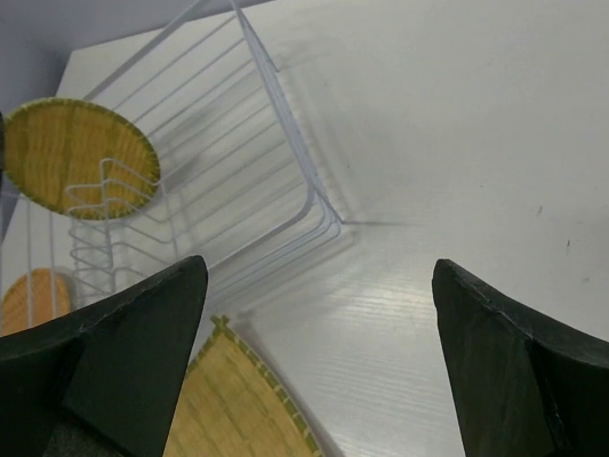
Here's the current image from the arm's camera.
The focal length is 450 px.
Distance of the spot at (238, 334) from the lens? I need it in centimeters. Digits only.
48.0

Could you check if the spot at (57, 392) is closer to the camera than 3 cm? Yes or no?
no

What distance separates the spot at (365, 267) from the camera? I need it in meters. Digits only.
0.426

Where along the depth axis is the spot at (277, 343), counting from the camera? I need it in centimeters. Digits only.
45.3

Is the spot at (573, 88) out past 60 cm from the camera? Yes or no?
no

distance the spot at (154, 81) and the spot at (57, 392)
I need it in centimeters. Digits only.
68.2

